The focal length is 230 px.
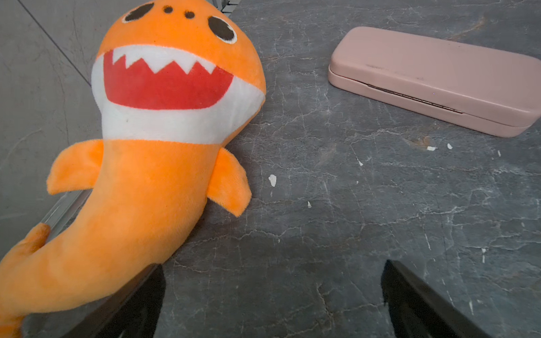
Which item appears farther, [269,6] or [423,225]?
[269,6]

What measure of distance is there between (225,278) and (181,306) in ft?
0.094

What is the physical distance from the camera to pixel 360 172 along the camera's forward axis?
0.176m

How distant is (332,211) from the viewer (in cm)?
16.3

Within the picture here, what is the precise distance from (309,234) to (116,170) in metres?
0.122

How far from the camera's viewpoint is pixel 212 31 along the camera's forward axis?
137 millimetres

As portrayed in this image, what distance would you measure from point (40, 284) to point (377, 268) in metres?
0.183

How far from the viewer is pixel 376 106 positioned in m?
0.208

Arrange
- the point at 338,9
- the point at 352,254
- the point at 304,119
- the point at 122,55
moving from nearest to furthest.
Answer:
the point at 122,55 < the point at 352,254 < the point at 304,119 < the point at 338,9

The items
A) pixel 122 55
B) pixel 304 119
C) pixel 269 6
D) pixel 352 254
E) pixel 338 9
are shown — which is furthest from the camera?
pixel 269 6

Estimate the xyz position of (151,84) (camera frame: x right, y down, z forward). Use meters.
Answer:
(-0.066, -0.044, 0.123)

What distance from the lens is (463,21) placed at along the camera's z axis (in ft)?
0.868

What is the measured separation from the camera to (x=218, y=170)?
0.154 metres

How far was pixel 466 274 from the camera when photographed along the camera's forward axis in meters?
0.134

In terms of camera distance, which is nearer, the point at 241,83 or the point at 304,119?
the point at 241,83

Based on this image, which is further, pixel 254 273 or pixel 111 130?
pixel 254 273

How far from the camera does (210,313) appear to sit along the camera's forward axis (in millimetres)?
141

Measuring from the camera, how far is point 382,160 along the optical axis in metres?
0.179

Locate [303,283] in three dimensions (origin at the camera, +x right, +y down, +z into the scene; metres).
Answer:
(0.020, 0.064, 0.143)

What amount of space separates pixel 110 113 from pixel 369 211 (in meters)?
0.172

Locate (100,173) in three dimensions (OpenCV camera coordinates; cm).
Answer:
(-9.7, 0.2, 13.0)

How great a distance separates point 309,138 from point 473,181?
12.2cm

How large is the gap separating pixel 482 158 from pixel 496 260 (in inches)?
2.82
